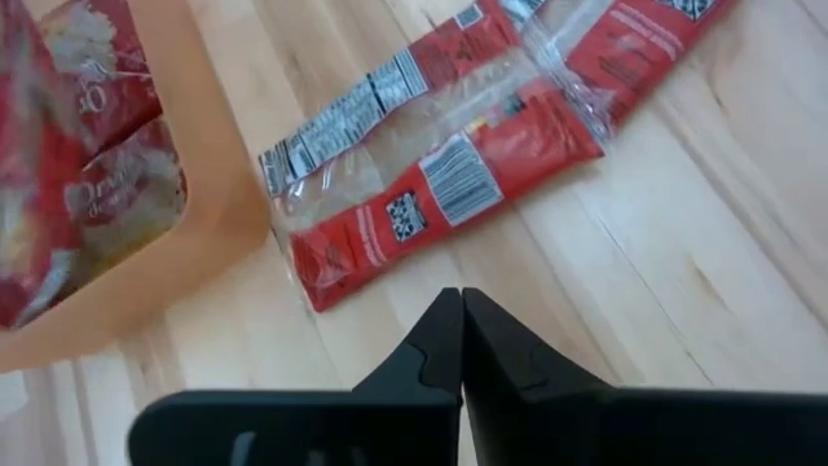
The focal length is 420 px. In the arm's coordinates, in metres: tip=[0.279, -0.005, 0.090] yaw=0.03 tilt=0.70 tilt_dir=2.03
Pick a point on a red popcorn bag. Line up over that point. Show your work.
Red popcorn bag: at (87, 30)
Where the gripper would land: (509, 326)
Offset right in the image ≈ -0.236 m
Offset up in the image ≈ 0.178 m
Image right, in the arm's axes = (cos(yaw), sin(yaw)) = (cos(0.03), sin(0.03)) = (1.000, 0.030)
Image up, in the arm's axes = (-sin(yaw), cos(yaw)) = (-0.030, 1.000)
Move = offset right × image right + offset up × image up = -0.236 × (1.000, 0.030) + 0.178 × (-0.030, 1.000) = (-0.241, 0.171) m
Target = tip + move = (0.279, -0.005) + (-0.241, 0.171) = (0.038, 0.166) m
Length of the move = √((-0.241)² + 0.171²) = 0.296 m
Lined up to begin with (within 0.02 m)? 0.296 ≥ 0.02, so no
